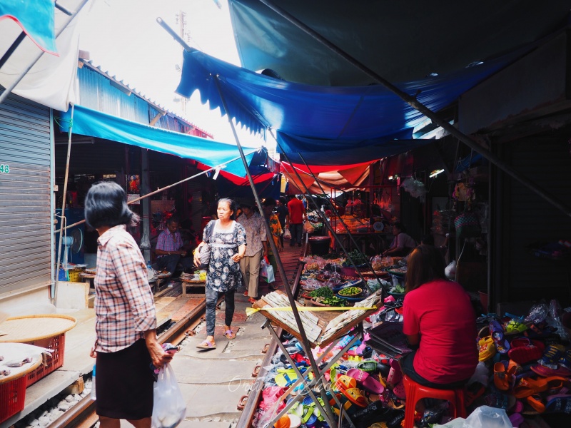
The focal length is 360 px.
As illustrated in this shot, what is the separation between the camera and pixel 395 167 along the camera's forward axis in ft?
32.7

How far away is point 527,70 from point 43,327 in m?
5.60

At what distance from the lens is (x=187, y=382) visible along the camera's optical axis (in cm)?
446

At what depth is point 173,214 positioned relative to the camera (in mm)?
10359

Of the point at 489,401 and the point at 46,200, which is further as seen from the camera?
the point at 46,200

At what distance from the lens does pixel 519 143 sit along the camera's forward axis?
4871mm

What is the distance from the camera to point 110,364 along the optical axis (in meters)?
2.55

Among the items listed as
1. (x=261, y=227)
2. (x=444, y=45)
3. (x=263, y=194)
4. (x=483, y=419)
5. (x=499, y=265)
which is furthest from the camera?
(x=263, y=194)

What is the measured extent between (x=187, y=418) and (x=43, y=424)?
4.44 ft

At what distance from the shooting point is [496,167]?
512 centimetres

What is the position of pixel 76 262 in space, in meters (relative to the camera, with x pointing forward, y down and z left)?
(8.87, 1.18, 5.13)

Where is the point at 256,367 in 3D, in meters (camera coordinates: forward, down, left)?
(4.70, 1.99, 0.37)

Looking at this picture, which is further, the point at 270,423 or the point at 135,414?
the point at 270,423

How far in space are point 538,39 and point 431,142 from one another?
4213 mm

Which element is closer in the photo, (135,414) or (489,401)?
(135,414)

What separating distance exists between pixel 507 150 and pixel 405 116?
1.47m

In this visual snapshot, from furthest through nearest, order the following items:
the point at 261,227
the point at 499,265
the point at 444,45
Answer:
the point at 261,227
the point at 499,265
the point at 444,45

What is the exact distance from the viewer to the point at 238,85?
352cm

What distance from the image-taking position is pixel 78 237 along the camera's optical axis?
27.8 feet

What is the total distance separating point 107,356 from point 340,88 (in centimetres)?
289

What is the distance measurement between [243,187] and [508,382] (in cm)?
1004

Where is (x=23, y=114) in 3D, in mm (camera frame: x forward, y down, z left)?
(5621, -1545, 4059)

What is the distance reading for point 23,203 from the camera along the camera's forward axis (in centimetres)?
562
